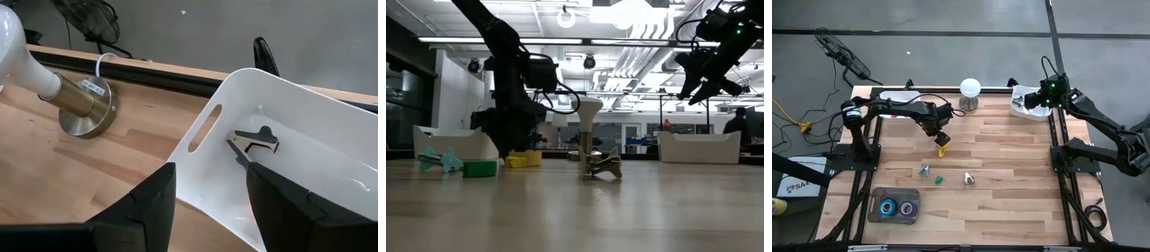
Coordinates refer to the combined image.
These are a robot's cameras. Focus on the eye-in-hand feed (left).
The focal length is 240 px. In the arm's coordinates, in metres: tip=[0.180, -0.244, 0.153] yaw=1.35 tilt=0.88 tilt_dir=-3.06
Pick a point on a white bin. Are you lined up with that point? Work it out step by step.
White bin: pixel (333, 138)
Spot straight below the gripper: (253, 213)
Gap right in the image ≈ 0.086 m
Gap up in the image ≈ 0.063 m
Image right, in the arm's axes = (cos(yaw), sin(yaw)) = (cos(1.35), sin(1.35)) = (0.219, 0.976)
Image up, in the arm's axes = (-sin(yaw), cos(yaw)) = (-0.976, 0.219)
Move = gap right × image right + gap up × image up = 0.086 × (0.219, 0.976) + 0.063 × (-0.976, 0.219) = (-0.043, 0.098) m
Goal = tip + move = (0.180, -0.244) + (-0.043, 0.098) = (0.137, -0.146) m
Length of the move = √((-0.043)² + 0.098²) = 0.107 m
Lined up (within 0.02 m)? 0.107 ≥ 0.02, so no
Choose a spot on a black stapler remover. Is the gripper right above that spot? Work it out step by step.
Black stapler remover: pixel (256, 139)
Spot straight below the gripper: (253, 213)
Gap right in the image ≈ 0.014 m
Gap up in the image ≈ 0.072 m
Image right, in the arm's axes = (cos(yaw), sin(yaw)) = (cos(1.35), sin(1.35)) = (0.219, 0.976)
Image up, in the arm's axes = (-sin(yaw), cos(yaw)) = (-0.976, 0.219)
Move = gap right × image right + gap up × image up = 0.014 × (0.219, 0.976) + 0.072 × (-0.976, 0.219) = (-0.067, 0.029) m
Goal = tip + move = (0.180, -0.244) + (-0.067, 0.029) = (0.113, -0.215) m
Length of the move = √((-0.067)² + 0.029²) = 0.073 m
Lined up (within 0.02 m)? 0.073 ≥ 0.02, so no
